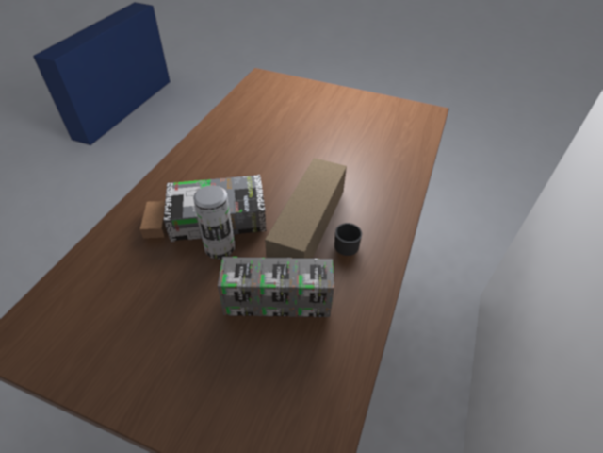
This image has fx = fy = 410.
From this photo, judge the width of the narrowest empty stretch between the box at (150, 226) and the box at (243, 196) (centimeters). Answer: 0.6
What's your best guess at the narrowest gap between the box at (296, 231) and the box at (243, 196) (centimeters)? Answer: 3.5
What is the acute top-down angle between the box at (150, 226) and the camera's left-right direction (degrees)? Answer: 85
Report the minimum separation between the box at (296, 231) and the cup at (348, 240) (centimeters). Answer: 2.4
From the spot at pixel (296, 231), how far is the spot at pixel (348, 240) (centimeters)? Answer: 12.6
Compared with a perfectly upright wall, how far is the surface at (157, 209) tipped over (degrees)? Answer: 90
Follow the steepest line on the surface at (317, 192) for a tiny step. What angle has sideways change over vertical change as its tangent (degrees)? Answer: 90
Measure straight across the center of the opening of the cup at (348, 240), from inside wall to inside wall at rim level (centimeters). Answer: 4.4
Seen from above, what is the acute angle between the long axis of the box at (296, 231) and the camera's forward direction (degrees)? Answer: 20
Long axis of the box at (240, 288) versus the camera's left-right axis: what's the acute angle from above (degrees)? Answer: 0
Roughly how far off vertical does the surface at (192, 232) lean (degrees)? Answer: 0
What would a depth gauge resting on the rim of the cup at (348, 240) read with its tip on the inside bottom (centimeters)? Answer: 3.4
